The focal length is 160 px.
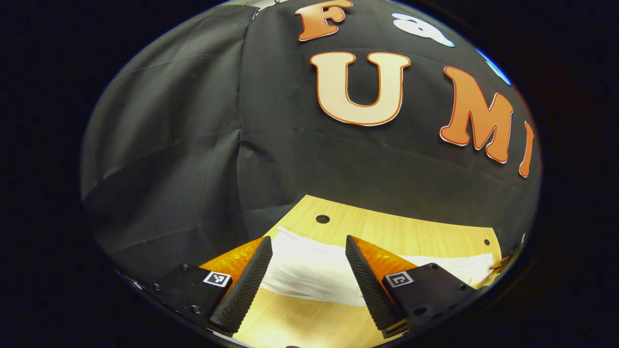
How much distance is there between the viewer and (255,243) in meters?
0.127

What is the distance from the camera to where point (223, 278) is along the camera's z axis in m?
0.063

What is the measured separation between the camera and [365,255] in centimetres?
10.5

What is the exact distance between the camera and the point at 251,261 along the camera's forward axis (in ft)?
0.318

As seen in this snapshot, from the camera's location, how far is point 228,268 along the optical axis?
3.23 inches

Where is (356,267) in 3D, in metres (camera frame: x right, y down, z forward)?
(0.040, 0.088, 0.107)

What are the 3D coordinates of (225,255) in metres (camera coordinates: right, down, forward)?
(-0.069, 0.074, 0.099)

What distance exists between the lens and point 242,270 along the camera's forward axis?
0.082m

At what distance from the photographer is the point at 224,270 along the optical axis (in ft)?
0.254

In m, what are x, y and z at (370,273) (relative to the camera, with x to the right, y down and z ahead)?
(0.041, 0.074, 0.079)

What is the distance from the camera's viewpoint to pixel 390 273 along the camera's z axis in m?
0.073

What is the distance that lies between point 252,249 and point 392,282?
0.114m

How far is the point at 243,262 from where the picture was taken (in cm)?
9.4
